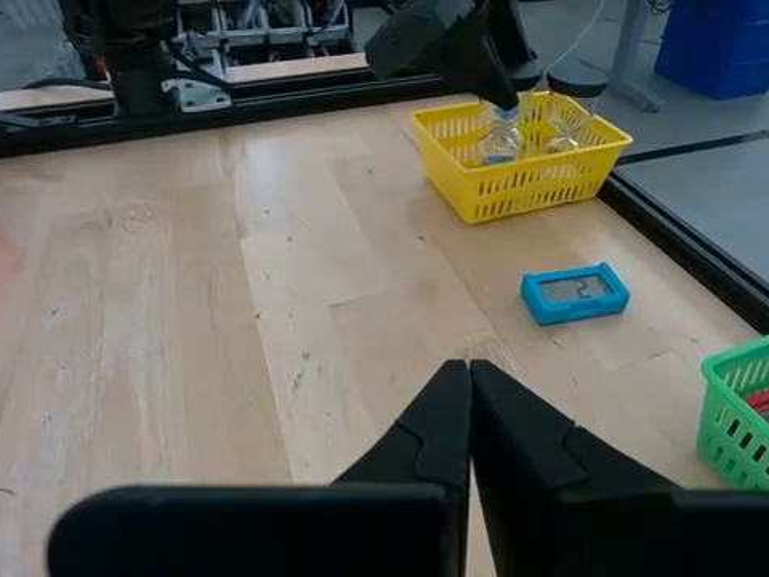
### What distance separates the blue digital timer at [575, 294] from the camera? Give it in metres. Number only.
0.343

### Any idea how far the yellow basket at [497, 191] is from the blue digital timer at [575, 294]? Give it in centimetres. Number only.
10.7

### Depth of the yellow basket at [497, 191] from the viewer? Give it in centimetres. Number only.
40.3

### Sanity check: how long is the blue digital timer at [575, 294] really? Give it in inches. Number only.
2.6

